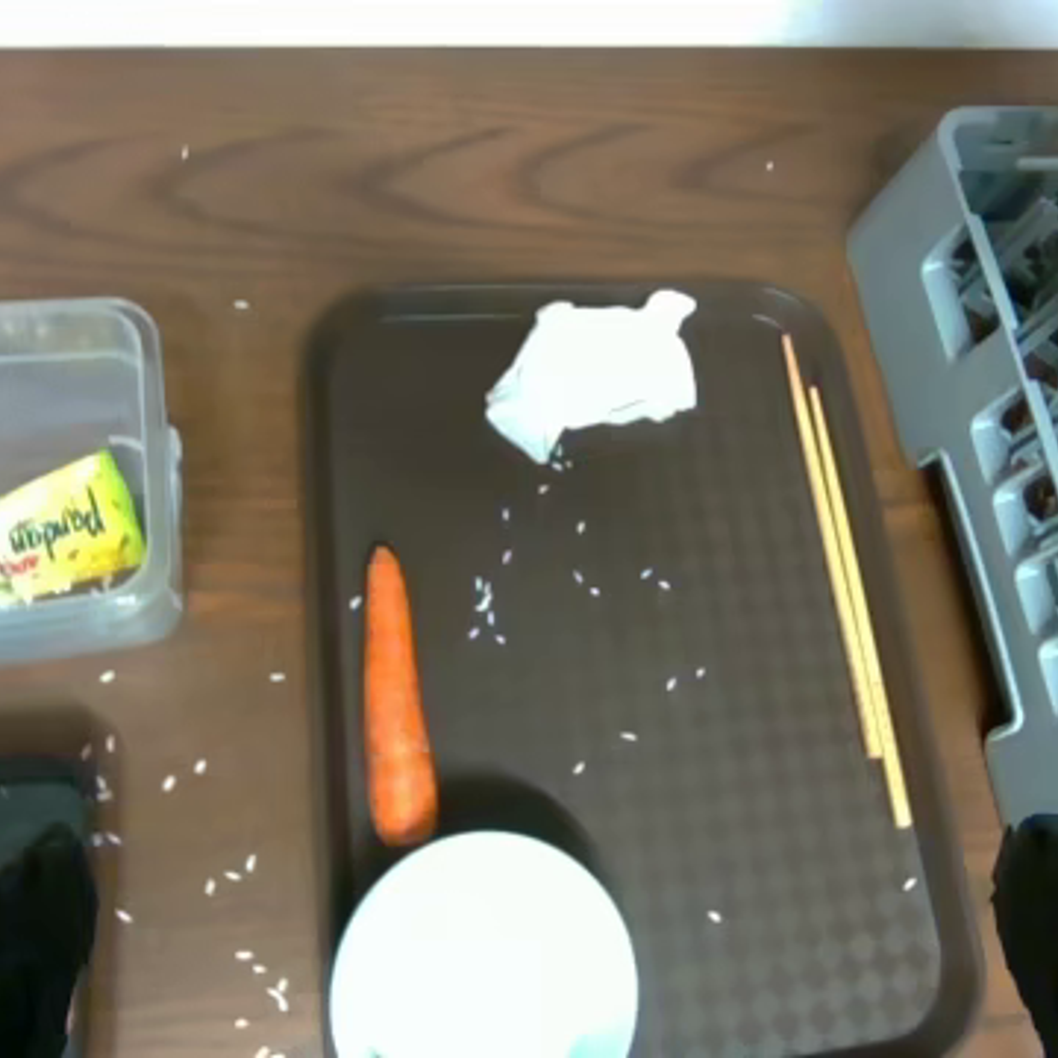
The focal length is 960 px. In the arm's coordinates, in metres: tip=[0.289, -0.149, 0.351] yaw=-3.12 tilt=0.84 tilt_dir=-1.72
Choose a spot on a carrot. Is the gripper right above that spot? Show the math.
Carrot: at (401, 765)
Going straight down, the gripper lands at: (396, 888)
Error right in the image: about -0.001 m
Error up in the image: about 0.051 m
Image right, in the arm's axes = (cos(yaw), sin(yaw)) = (cos(-3.12), sin(-3.12)) = (-1.000, -0.022)
Image up, in the arm's axes = (-sin(yaw), cos(yaw)) = (0.022, -1.000)
Move = error right * image right + error up * image up = -0.001 * (-1.000, -0.022) + 0.051 * (0.022, -1.000) = (0.002, -0.051) m
Goal = tip + move = (0.289, -0.149) + (0.002, -0.051) = (0.291, -0.200) m
Length of the move = sqrt(0.002^2 + (-0.051)^2) = 0.051 m
Lined up (within 0.02 m)? 0.051 >= 0.02, so no
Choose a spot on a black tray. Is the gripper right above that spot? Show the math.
Black tray: at (727, 821)
Going straight down, the gripper lands at: (396, 888)
Error right in the image: about 0.156 m
Error up in the image: about 0.033 m
Image right, in the arm's axes = (cos(yaw), sin(yaw)) = (cos(-3.12), sin(-3.12)) = (-1.000, -0.022)
Image up, in the arm's axes = (-sin(yaw), cos(yaw)) = (0.022, -1.000)
Move = error right * image right + error up * image up = 0.156 * (-1.000, -0.022) + 0.033 * (0.022, -1.000) = (-0.155, -0.036) m
Goal = tip + move = (0.289, -0.149) + (-0.155, -0.036) = (0.134, -0.185) m
Length of the move = sqrt((-0.155)^2 + (-0.036)^2) = 0.159 m
Lined up (within 0.02 m)? 0.159 >= 0.02, so no
